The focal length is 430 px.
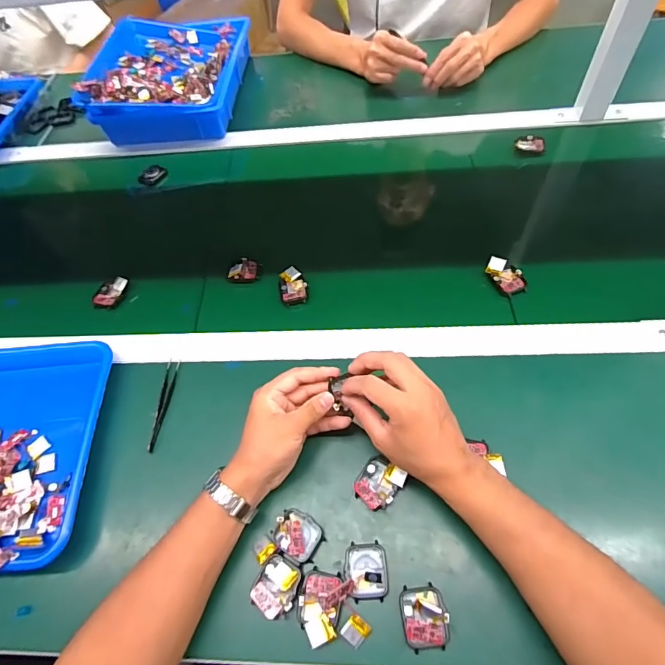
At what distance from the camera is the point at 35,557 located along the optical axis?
0.407m

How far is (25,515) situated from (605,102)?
94.3 centimetres

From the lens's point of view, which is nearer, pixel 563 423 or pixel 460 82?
pixel 563 423

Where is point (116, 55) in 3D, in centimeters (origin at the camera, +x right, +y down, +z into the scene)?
(-41.5, -53.2, 81.6)

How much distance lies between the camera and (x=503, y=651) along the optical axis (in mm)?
353

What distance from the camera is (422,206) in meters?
1.249

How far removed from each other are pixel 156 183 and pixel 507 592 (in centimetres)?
75.3

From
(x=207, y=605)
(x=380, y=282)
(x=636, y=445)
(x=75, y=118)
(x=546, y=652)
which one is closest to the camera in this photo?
(x=546, y=652)

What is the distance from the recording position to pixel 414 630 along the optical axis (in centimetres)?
35.7

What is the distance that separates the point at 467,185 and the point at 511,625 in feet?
3.487

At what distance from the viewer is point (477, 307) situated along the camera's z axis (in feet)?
1.822

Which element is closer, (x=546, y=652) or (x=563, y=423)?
(x=546, y=652)

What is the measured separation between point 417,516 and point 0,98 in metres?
1.046

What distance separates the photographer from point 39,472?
1.515 feet

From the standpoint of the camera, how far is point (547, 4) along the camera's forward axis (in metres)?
0.827

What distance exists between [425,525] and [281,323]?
0.996 feet

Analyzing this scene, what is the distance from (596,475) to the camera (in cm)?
42.7

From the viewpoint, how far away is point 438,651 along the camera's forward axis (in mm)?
359

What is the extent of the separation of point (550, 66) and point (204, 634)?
0.983 m

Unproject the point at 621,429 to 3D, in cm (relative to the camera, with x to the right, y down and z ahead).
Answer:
(30.5, 10.2, 44.9)

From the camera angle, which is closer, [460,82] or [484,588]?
[484,588]

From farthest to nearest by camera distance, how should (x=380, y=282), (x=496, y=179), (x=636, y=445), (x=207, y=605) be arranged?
1. (x=496, y=179)
2. (x=380, y=282)
3. (x=636, y=445)
4. (x=207, y=605)

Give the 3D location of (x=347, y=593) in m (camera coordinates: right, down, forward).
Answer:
(0.013, 0.231, 0.376)
